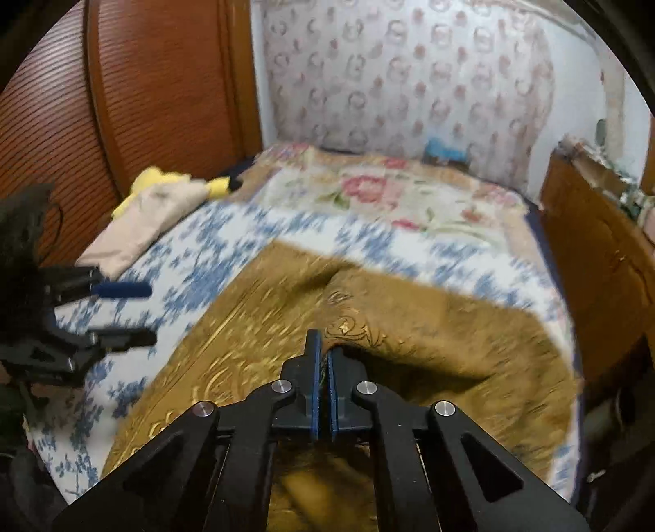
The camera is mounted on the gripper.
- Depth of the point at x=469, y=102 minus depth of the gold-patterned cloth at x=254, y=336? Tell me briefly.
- The point at x=469, y=102 is farther by 1.048 m.
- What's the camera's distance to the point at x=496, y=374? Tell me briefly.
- It's about 0.151 m away.
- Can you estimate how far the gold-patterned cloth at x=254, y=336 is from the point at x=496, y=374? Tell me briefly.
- Close to 0.199 m.
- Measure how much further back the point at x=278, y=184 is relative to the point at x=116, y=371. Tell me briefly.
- 0.844 m more distance.
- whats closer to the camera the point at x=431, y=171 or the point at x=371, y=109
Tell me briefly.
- The point at x=431, y=171 sits closer.
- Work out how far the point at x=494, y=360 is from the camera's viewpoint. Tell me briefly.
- 0.160 m, roughly.
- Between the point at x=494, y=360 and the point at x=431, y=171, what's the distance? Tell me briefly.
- About 1.177 m apart.
